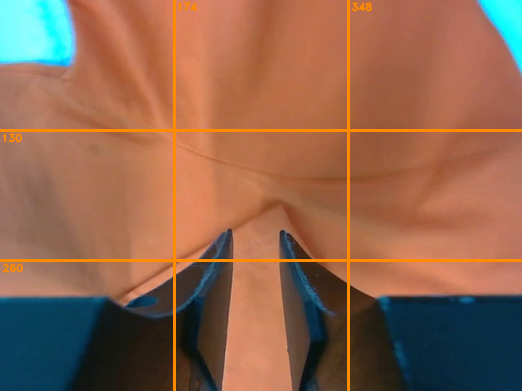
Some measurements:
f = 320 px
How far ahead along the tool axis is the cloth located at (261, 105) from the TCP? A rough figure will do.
5 centimeters
